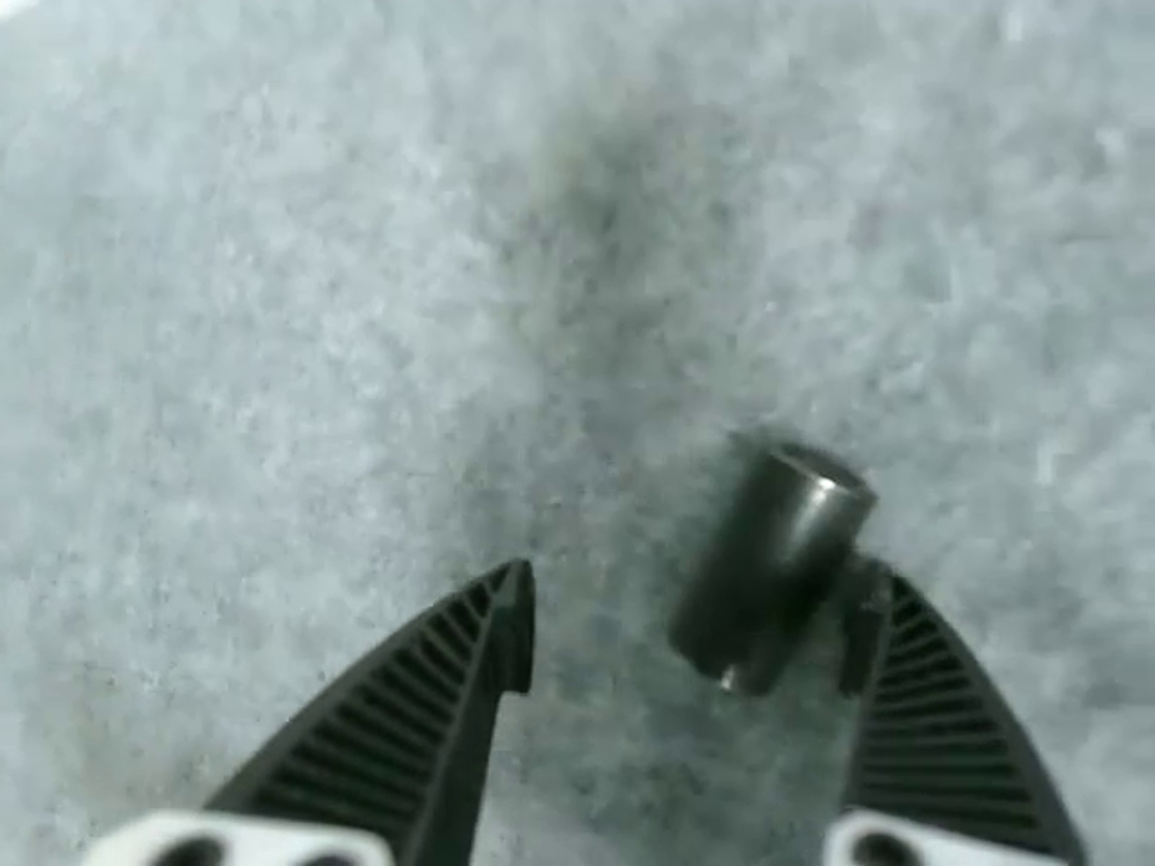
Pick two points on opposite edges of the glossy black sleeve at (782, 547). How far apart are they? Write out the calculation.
Physical size ~ 3.6 cm
Edges: (713, 678), (831, 456)
Apparent size = sqrt((831 - 713)**2 + (678 - 456)**2) = 251 px
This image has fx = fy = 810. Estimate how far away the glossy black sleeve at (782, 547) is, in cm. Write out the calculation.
Depth = focal length * physical size / apparent size = 810 * 3.6 / 251 = 11.6 cm
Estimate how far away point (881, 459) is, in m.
0.113
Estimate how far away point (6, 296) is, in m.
0.297
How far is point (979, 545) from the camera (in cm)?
10.5
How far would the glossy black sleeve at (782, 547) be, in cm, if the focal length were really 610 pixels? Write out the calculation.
Depth = focal length * physical size / apparent size = 610 * 3.6 / 251 = 8.7 cm
